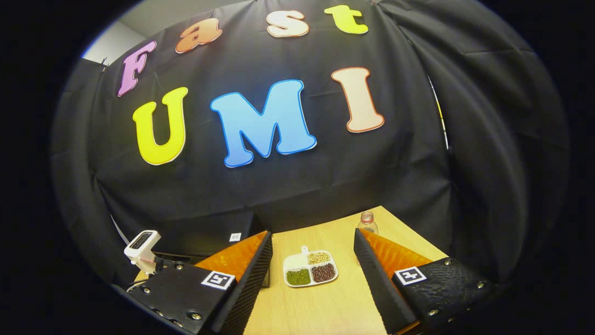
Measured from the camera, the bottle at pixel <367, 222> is 0.381 meters away.
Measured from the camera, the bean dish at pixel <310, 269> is 0.439 meters away.
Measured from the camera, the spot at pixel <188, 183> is 0.587 meters away.
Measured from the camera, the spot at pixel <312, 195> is 0.665 meters away.
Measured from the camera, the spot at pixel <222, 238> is 0.413 meters away.
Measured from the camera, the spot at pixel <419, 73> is 0.567 meters away.
